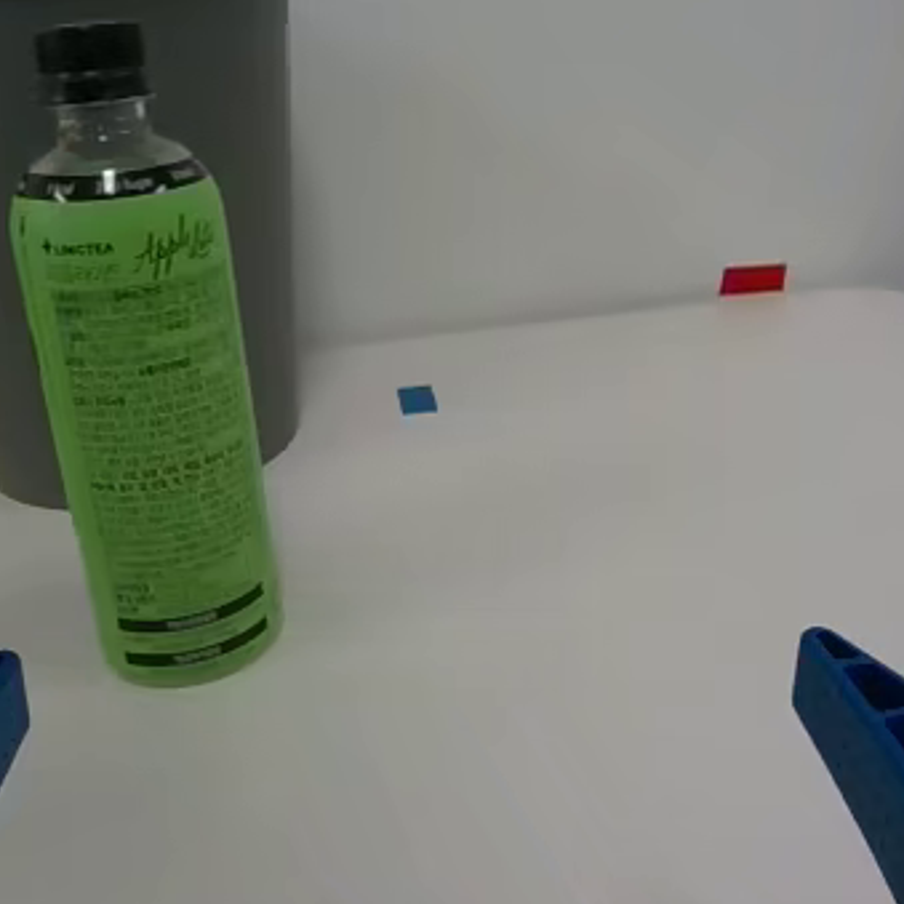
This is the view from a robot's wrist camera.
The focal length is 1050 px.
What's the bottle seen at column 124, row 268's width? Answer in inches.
2.4
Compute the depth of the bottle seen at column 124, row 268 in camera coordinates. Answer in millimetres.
292
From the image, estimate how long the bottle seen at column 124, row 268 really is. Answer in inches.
8.1
